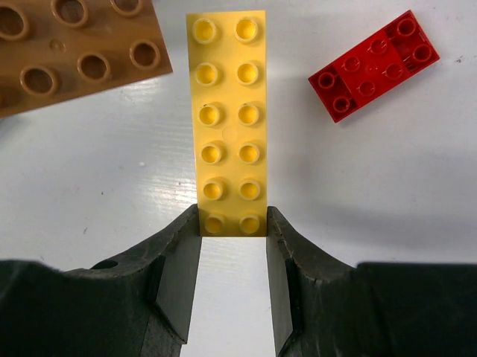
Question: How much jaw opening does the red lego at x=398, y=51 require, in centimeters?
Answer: 3.0cm wide.

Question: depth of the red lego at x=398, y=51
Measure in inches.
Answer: Approximately 6.4in.

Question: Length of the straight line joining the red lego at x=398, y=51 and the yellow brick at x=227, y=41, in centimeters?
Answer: Close to 10.8cm.

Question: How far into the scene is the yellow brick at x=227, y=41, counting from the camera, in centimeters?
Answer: The yellow brick at x=227, y=41 sits about 11.1cm away.

